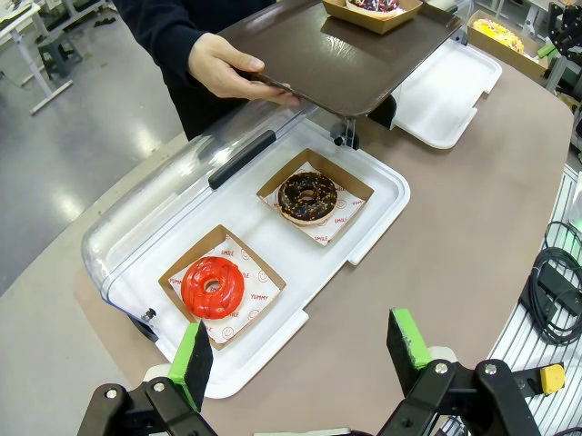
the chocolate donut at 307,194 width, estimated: 9 centimetres
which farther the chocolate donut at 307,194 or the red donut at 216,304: the chocolate donut
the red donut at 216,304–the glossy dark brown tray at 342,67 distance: 36 centimetres
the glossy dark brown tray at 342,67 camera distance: 40 centimetres
